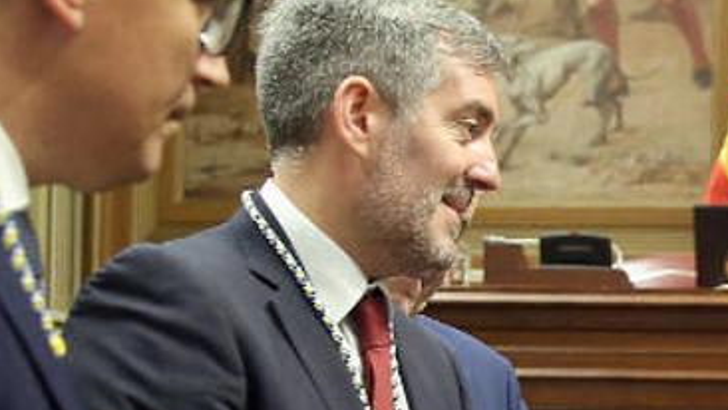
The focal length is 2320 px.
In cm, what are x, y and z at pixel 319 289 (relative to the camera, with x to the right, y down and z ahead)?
(-5, 10, 263)

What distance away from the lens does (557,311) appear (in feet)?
19.8

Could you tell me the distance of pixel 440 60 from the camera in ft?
9.26

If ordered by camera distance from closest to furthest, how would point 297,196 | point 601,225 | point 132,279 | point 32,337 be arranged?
point 32,337 < point 132,279 < point 297,196 < point 601,225

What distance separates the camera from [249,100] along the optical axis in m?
10.1

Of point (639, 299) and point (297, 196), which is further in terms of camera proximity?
point (639, 299)

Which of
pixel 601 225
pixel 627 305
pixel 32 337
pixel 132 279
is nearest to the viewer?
pixel 32 337

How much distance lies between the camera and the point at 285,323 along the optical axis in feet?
8.20

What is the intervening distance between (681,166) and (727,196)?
106 centimetres

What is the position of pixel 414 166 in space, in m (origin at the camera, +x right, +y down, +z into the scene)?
(0.06, -0.05, 2.75)

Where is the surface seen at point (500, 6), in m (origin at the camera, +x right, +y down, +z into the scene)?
(0.57, -0.83, 9.75)

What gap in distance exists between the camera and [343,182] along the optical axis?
108 inches

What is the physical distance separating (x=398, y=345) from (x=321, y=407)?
0.29 metres

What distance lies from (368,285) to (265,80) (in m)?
0.31

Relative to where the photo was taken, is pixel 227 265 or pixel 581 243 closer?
pixel 227 265

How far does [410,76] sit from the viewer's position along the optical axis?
9.18 feet

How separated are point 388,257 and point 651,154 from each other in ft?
22.8

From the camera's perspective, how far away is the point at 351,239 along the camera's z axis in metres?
2.71

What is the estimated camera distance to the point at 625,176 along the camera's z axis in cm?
959

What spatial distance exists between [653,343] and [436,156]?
11.1 feet

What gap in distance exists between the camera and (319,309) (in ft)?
8.45

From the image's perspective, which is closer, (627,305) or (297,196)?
(297,196)

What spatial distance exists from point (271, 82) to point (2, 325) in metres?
1.41
